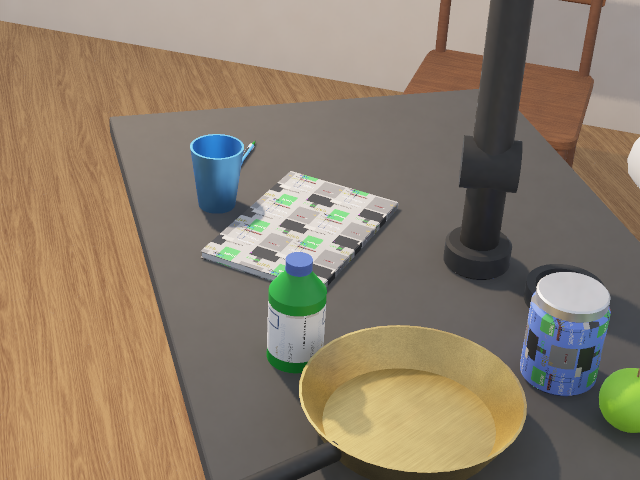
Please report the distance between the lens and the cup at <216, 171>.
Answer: ~1.58 m.
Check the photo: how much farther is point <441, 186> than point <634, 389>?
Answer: ~0.47 m.
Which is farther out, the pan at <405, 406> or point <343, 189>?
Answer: Point <343, 189>.
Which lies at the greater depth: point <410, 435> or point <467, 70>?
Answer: Point <467, 70>.
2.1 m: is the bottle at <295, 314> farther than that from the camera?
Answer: No.
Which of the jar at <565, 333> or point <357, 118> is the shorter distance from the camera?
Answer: The jar at <565, 333>.
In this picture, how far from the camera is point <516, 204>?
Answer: ~1.69 m.
